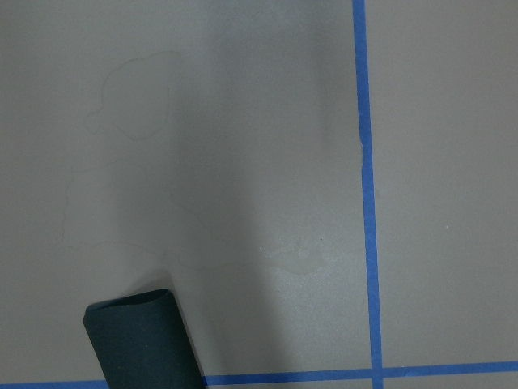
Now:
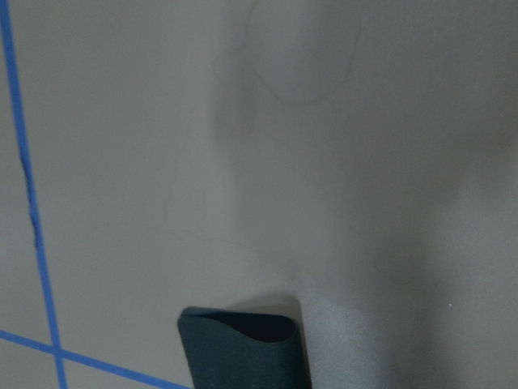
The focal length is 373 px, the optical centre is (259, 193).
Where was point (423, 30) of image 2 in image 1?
[201, 90]
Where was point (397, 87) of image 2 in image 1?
[196, 122]
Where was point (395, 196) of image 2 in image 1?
[211, 185]
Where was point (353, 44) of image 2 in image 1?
[167, 102]
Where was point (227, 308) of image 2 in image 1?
[120, 295]
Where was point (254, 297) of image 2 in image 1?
[138, 280]
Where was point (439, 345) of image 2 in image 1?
[261, 278]
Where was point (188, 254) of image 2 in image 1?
[86, 260]
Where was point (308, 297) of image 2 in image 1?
[175, 269]
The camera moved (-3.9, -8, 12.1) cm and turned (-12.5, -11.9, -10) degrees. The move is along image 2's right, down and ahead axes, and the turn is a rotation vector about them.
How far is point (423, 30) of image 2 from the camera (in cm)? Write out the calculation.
Match in image 1: (201, 90)
Lens distortion: small
Corrected for the turn = (201, 90) rotated by (12.5, 11.9, 10) degrees = (305, -6)
Shift in x = 305 - 423 = -118 px
Pixels from centre = 305 - 259 = 46 px
Depth = (focal length · move right - pixels from centre · move ahead) / shift = (373 · (-3.9) - 46 · 12.1) / (-118) = (-1454.7 - 556.6) / (-118) = -2011.3 / (-118) = 17.0 cm
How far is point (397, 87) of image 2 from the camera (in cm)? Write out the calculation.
Match in image 1: (196, 122)
Lens distortion: small
Corrected for the turn = (196, 122) rotated by (12.5, 11.9, 10) degrees = (294, 30)
Shift in x = 294 - 397 = -103 px
Pixels from centre = 294 - 259 = 35 px
Depth = (focal length · move right - pixels from centre · move ahead) / shift = (373 · (-3.9) - 35 · 12.1) / (-103) = (-1454.7 - 423.5) / (-103) = -1878.2 / (-103) = 18.2 cm
